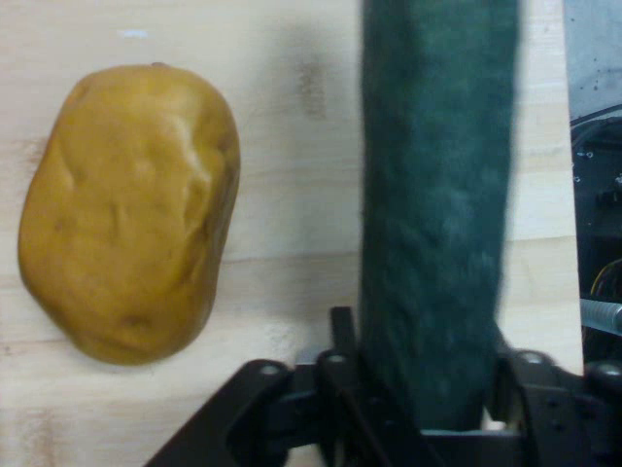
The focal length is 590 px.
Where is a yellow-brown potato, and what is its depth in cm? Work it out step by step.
Pixel: (132, 209)
Edges: (96, 358), (159, 64)
Size in the image = √((159 - 96)² + (358 - 64)²) = 301 px
Physical size ≈ 9.1 cm
Depth = focal length × physical size / size in the image = 590 × 9.1 / 301 = 17.8 cm
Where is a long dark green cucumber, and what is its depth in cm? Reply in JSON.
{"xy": [436, 196], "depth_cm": 12.3}
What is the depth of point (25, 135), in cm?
21.2
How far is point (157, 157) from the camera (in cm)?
16.9
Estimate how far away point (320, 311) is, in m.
0.219
